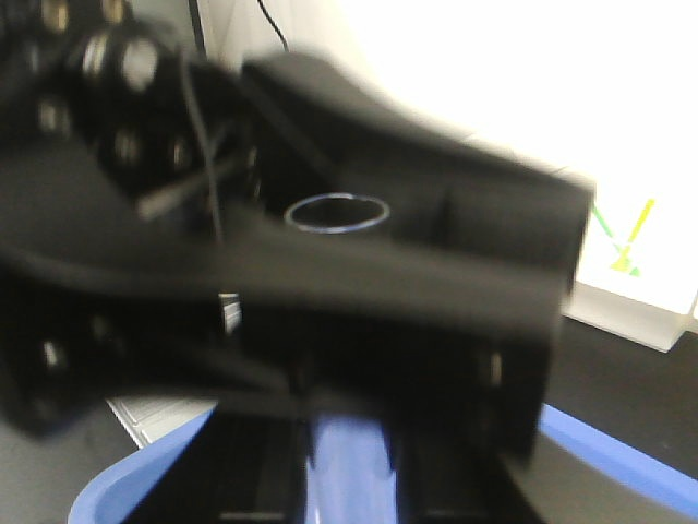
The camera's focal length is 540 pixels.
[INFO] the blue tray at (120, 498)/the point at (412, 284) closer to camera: point at (412, 284)
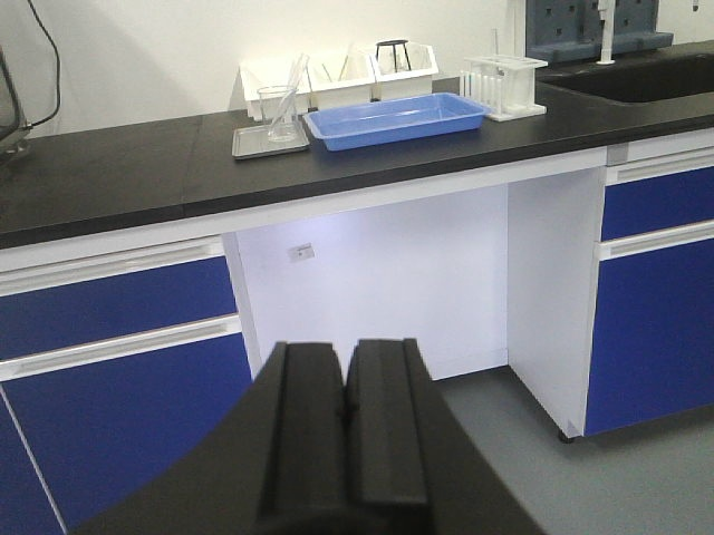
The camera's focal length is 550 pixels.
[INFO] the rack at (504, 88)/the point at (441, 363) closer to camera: rack at (504, 88)
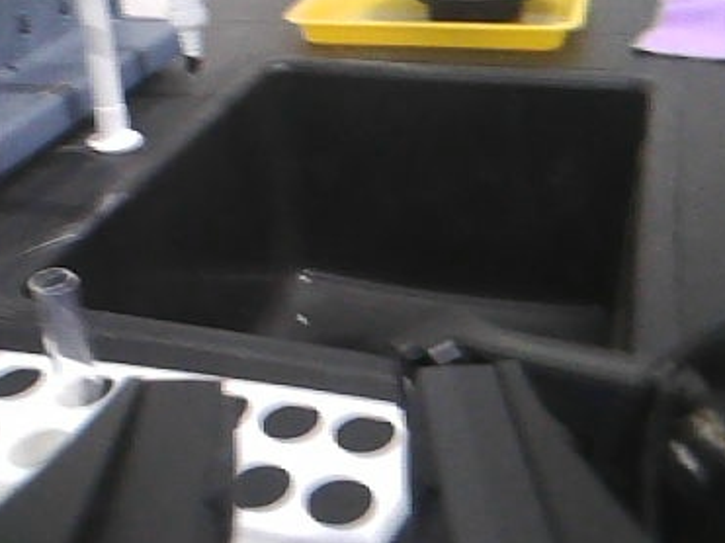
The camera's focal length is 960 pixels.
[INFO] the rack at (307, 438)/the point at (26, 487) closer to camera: point at (26, 487)
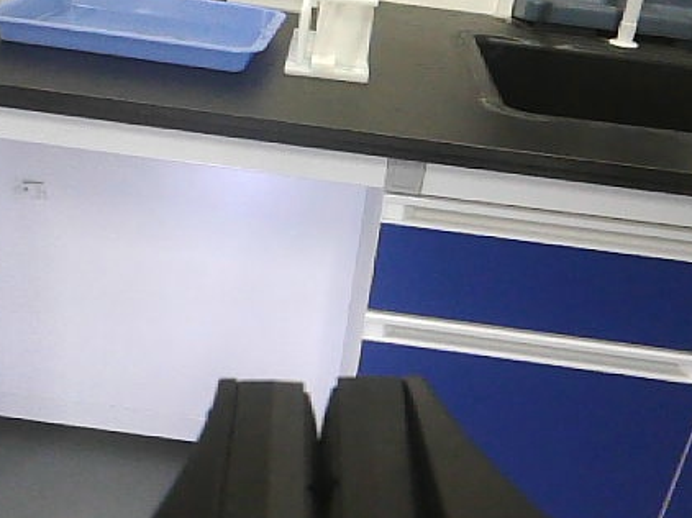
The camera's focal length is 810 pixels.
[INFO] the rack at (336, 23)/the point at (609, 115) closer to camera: rack at (336, 23)
